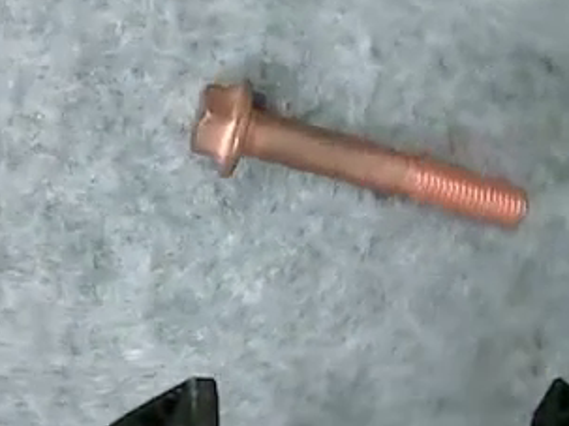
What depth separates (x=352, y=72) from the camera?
18.4cm

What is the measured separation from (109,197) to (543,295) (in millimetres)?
104

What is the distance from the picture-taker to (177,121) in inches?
7.26

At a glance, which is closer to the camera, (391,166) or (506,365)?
(391,166)

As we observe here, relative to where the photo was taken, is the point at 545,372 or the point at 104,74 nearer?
the point at 104,74

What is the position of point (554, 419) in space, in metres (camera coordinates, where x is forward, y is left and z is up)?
(0.114, -0.036, -0.028)

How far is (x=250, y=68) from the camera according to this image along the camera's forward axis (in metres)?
0.182

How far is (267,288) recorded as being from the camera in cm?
19.8

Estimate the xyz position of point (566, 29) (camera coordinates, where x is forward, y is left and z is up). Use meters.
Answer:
(0.186, -0.059, 0.039)

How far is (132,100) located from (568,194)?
3.93 inches

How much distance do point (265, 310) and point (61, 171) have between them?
0.056 metres

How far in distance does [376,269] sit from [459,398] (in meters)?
0.042

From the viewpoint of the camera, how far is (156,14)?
0.177 meters

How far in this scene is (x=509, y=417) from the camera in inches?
8.42

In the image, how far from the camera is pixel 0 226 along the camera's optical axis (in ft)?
0.621

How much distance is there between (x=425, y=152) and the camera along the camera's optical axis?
191mm

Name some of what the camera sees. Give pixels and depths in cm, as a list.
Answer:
- bolt [359,164]: 18.1 cm
